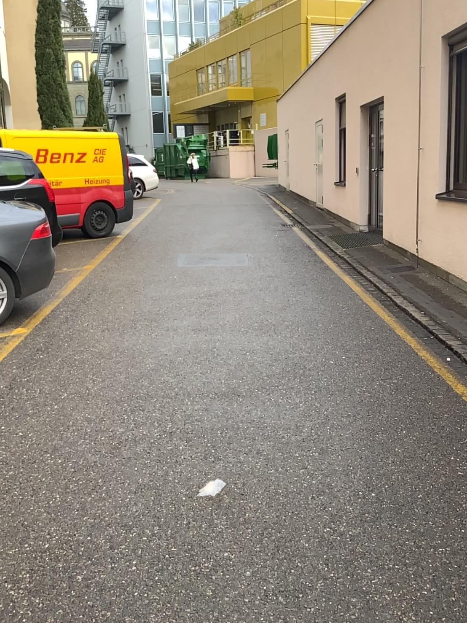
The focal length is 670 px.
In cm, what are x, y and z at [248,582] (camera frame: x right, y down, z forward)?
(5, 99, 252)

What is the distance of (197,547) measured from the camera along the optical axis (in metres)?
2.72

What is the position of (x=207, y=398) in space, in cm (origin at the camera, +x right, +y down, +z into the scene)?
(-16, 54, 422)

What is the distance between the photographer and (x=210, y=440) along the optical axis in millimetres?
3675

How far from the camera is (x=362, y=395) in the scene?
4318mm

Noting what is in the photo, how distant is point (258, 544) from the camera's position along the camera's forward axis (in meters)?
2.75

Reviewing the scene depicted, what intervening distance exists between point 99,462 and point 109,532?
0.64 metres

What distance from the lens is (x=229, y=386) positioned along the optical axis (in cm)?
443

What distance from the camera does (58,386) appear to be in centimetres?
443

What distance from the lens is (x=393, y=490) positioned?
125 inches

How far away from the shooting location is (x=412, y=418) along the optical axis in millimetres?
3978

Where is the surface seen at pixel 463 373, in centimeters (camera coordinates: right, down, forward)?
(160, 43, 473)

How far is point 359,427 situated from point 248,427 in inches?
24.6

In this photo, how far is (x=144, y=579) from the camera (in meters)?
2.54
